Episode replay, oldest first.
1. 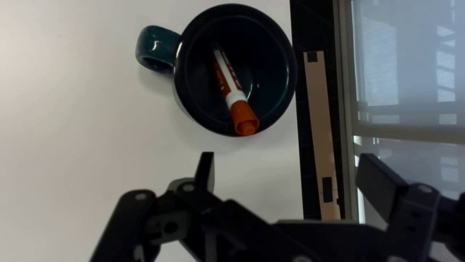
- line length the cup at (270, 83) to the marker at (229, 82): 50 millimetres
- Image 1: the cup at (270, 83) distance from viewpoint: 262 millimetres
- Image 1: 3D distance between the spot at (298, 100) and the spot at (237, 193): 890 millimetres
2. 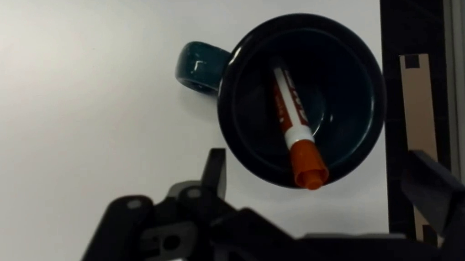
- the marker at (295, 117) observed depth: 210 millimetres
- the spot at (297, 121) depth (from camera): 208 millimetres
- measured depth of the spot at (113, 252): 89 millimetres
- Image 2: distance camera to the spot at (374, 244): 92 millimetres
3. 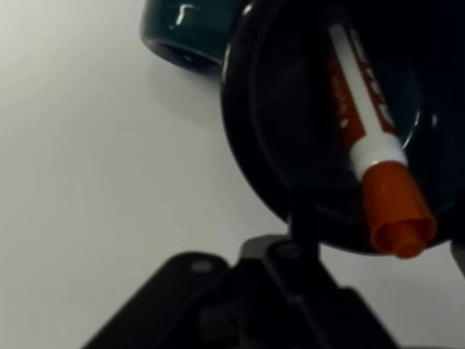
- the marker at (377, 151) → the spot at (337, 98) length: 33 millimetres
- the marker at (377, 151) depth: 179 millimetres
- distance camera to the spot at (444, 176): 203 millimetres
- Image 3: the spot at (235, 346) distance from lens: 120 millimetres
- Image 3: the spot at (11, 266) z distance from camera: 254 millimetres
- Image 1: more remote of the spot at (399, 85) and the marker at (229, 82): The spot at (399, 85)
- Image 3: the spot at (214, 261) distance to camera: 120 millimetres
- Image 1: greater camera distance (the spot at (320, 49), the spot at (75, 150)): The spot at (320, 49)
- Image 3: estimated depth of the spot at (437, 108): 230 millimetres
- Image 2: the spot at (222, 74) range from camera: 202 millimetres
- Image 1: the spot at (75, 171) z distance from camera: 260 millimetres
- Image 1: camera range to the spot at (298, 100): 1134 millimetres
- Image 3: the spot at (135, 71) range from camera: 251 millimetres
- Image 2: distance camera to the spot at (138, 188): 276 millimetres
